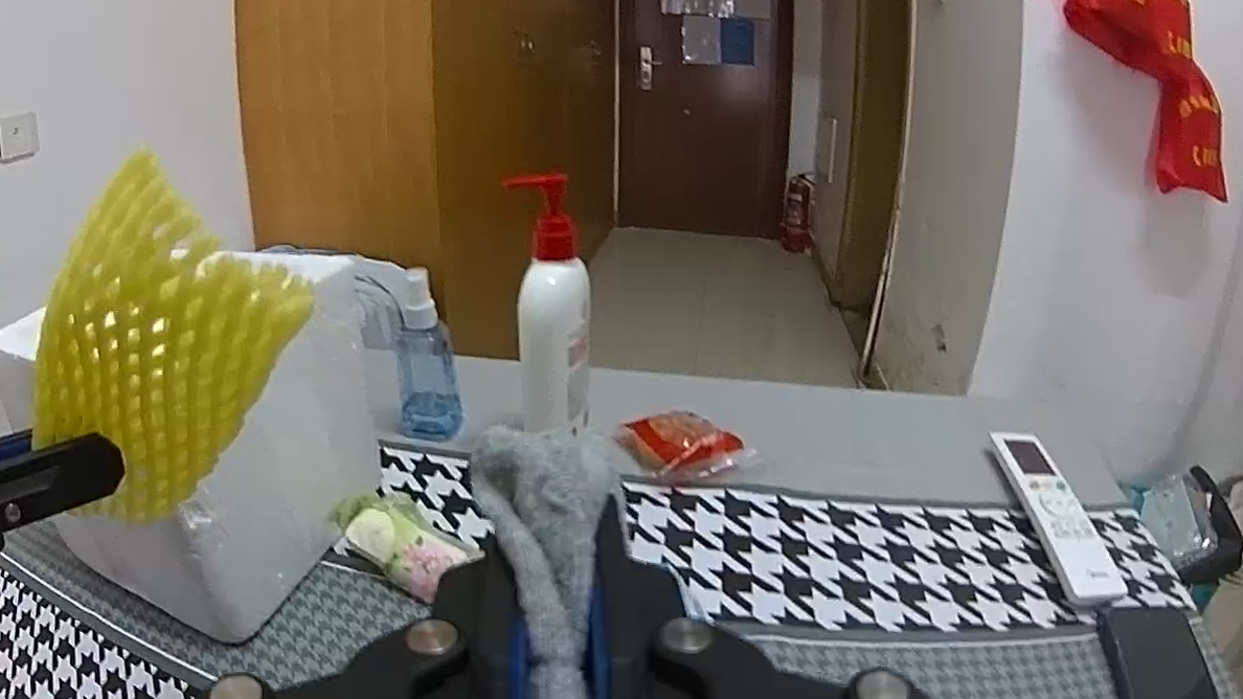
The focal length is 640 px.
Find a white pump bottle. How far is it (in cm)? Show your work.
Position in the image: (556, 331)
Edge pixels: (517, 304), (590, 298)
Span in pixels = sqrt((590 - 517)^2 + (304 - 298)^2) = 73 px
Physical span: about 4.7 cm
Distance from the camera = focal length * physical span / span in pixels = 640 * 4.7 / 73 = 41.2 cm
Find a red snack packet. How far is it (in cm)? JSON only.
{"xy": [681, 446], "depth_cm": 43.0}
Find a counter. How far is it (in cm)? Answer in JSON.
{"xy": [817, 556], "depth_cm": 35.2}
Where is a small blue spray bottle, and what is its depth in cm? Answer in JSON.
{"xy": [427, 373], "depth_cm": 46.8}
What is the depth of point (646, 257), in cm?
340.5
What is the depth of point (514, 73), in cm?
189.3
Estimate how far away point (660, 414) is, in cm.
47.6
